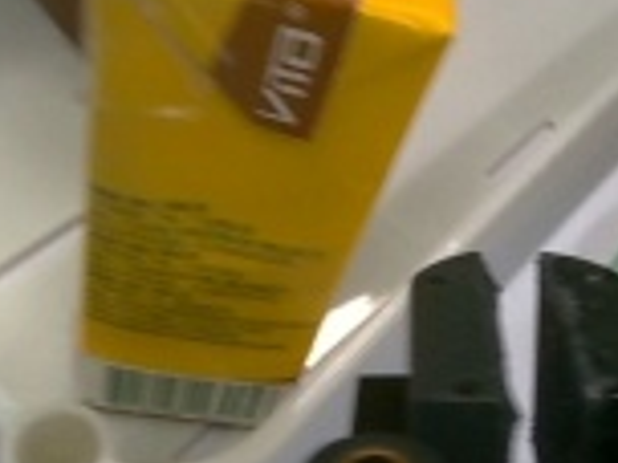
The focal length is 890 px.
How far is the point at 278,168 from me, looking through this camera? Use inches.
Its depth is about 4.7 in.
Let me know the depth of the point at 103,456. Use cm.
Its depth is about 13.8 cm.
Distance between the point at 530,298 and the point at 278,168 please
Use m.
It comes to 0.123 m.
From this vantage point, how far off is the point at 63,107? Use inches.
The camera is 8.9 in from the point at 63,107.
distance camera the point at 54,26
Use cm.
It's 23.9 cm away.
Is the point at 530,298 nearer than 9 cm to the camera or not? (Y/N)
N
